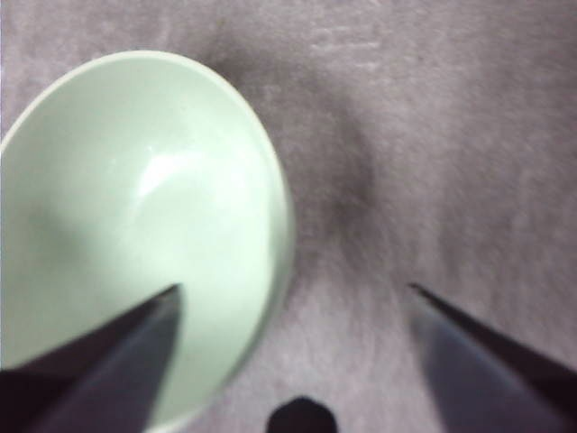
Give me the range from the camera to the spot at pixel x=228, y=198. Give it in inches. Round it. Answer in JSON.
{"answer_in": 8}
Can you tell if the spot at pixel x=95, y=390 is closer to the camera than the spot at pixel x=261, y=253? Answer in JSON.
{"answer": true}
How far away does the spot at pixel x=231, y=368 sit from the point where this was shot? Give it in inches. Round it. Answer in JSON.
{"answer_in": 5}
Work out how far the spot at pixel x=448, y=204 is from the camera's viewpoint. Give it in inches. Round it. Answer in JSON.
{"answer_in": 6}
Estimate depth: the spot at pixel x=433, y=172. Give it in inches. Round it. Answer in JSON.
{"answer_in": 7}
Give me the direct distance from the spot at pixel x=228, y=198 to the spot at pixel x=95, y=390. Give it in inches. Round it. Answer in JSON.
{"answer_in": 5}
